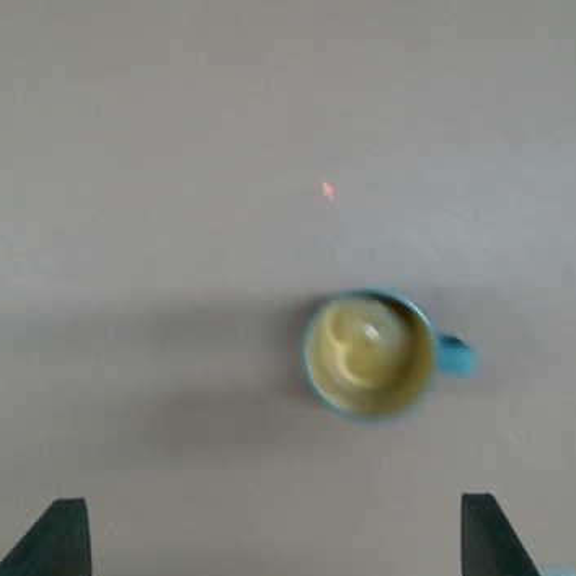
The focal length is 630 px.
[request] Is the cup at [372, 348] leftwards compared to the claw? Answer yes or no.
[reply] No.
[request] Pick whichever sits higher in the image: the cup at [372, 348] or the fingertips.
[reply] The cup at [372, 348].
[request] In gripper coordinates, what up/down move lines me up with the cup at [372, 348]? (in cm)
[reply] Down: 2.8cm.
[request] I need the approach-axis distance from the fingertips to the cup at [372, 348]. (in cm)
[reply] 29.9cm.
